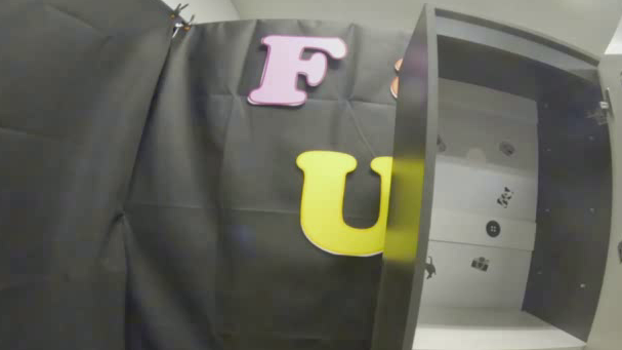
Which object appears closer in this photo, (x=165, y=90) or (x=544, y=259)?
(x=544, y=259)

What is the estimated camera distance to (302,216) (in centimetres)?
95.8

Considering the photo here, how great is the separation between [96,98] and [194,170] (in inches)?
17.65

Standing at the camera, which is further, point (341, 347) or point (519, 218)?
point (341, 347)

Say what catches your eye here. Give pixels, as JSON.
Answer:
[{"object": "dark cabinet", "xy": [400, 270]}]

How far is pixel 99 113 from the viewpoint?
87.5 cm

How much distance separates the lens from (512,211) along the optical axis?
73.1 centimetres

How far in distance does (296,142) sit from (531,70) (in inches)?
28.41

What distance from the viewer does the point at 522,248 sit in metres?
0.702

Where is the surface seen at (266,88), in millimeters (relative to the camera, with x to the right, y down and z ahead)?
(-157, -356, 1134)

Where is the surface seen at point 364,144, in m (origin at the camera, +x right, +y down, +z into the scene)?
(0.168, -0.116, 1.044)

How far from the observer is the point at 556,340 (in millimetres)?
419

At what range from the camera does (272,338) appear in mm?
873

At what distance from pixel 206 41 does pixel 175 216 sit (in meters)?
0.834

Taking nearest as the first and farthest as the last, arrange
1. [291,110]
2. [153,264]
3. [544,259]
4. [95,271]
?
1. [544,259]
2. [95,271]
3. [153,264]
4. [291,110]

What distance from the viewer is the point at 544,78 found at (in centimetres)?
59.9

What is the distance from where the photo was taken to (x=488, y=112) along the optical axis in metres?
0.803

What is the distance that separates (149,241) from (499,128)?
1108mm
